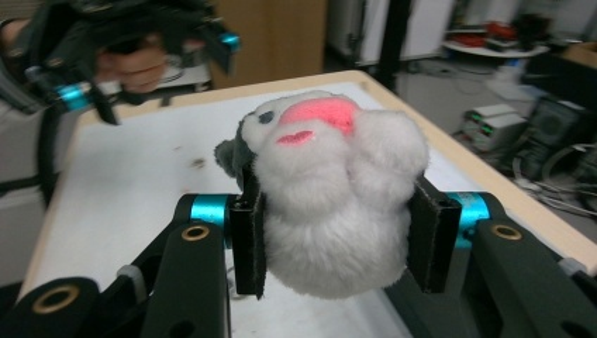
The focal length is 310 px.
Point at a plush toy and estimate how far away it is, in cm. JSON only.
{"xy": [338, 155], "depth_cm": 8.2}
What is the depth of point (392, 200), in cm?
8.2
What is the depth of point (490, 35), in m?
2.400
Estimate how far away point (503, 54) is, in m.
2.317
